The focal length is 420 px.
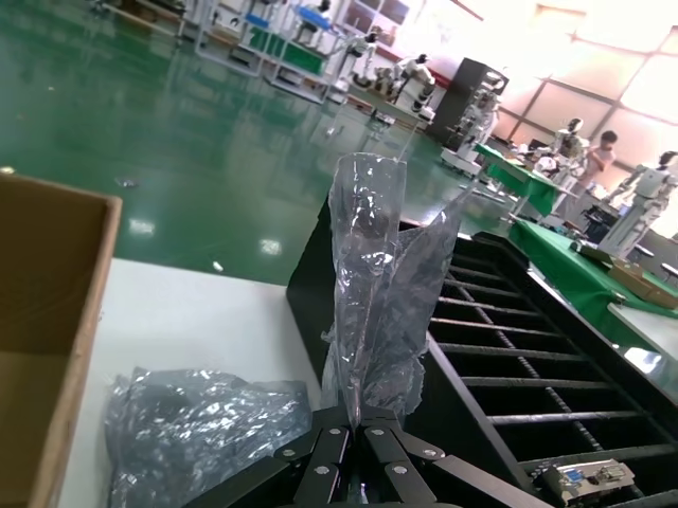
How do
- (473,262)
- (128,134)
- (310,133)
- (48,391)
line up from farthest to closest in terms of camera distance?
(310,133) > (128,134) > (473,262) > (48,391)

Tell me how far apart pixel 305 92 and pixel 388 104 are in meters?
2.268

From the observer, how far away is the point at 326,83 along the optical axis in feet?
21.688

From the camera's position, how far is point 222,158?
3037 mm

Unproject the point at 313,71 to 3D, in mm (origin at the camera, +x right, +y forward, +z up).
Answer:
(-358, 6397, 2793)

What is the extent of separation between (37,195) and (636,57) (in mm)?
7918

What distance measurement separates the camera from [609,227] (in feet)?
17.637

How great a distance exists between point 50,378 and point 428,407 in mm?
292

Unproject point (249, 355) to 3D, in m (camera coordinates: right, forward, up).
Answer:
(-0.092, 0.441, -0.109)

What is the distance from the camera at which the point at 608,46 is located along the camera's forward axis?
6346 millimetres

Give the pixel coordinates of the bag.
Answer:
(384,297)

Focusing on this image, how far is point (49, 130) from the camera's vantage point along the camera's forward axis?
90.30 inches

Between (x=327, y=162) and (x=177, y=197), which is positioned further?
(x=327, y=162)

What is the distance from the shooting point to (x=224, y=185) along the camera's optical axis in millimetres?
2658

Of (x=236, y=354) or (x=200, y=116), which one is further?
(x=200, y=116)

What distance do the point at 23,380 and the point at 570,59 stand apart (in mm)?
8338

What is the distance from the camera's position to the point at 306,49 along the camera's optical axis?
615.4 cm

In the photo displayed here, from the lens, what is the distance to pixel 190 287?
0.492 m
